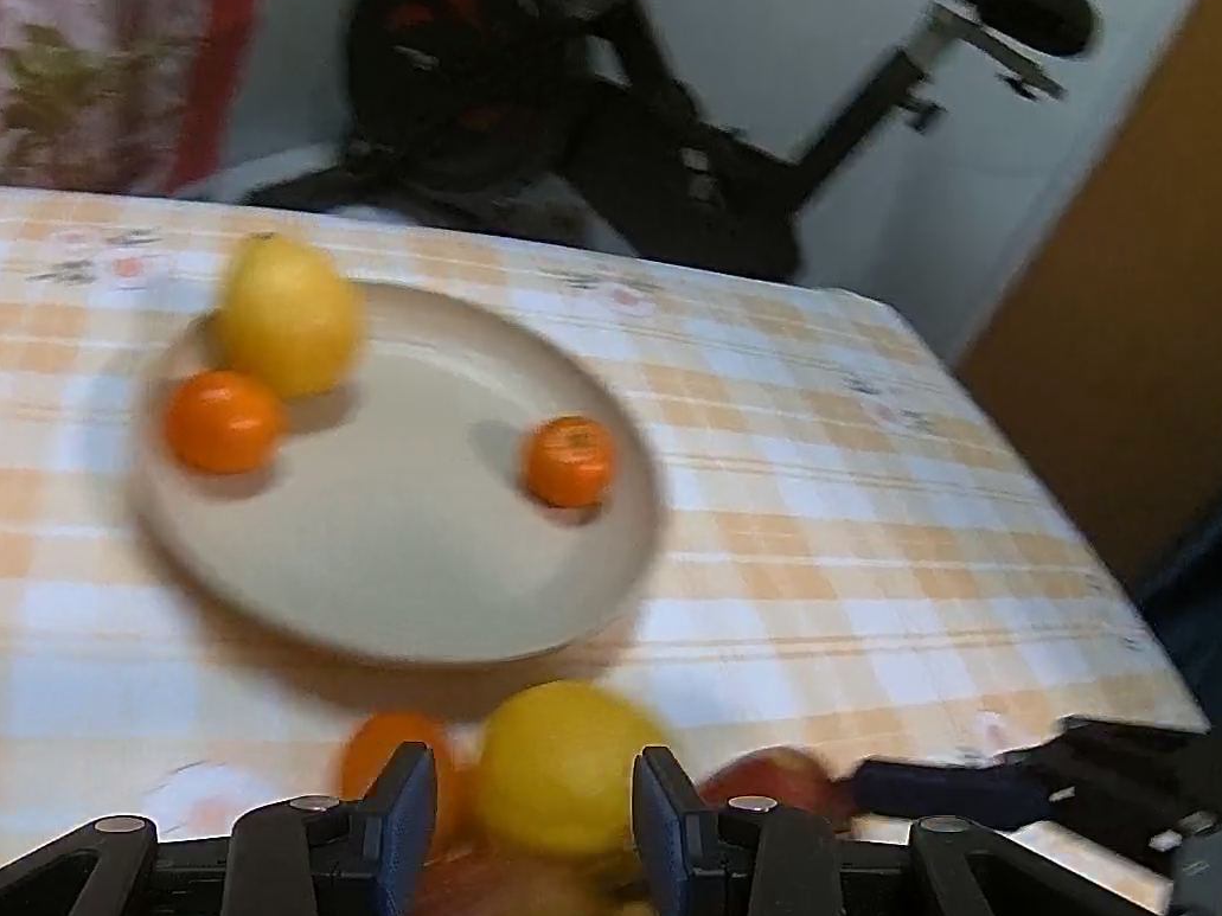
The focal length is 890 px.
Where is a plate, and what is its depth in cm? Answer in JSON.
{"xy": [392, 537], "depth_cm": 30.3}
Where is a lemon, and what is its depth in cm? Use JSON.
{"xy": [287, 322], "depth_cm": 29.6}
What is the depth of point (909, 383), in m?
0.538
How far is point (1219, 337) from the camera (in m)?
0.634
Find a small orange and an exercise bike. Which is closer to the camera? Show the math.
Small orange: pixel (222, 418), depth ~ 27.7 cm
Exercise bike: pixel (478, 93), depth ~ 122.4 cm
Compare the depths: 27.7 < 122.4
Closer to the camera: small orange
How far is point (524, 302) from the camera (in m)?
0.444
